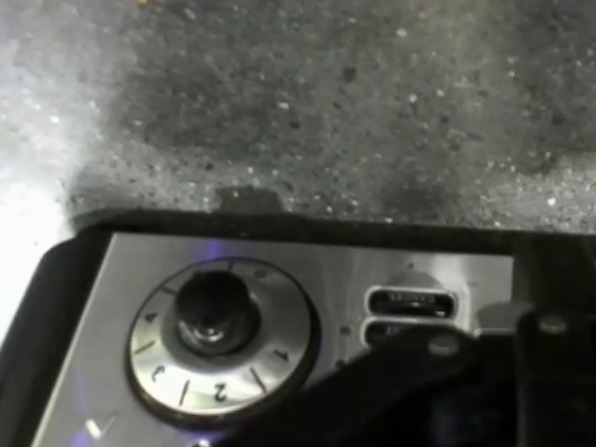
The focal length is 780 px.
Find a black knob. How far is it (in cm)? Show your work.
Location: (217, 320)
Edges: (213, 270), (220, 354)
Size in pixels = √((220 − 213)² + (354 − 270)²) = 84 px
Physical size ≈ 2.1 cm
Depth = focal length × physical size / size in pixels = 780 × 2.1 / 84 = 19.5 cm
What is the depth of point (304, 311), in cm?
20.9
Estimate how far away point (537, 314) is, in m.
0.13
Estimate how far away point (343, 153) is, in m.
0.22
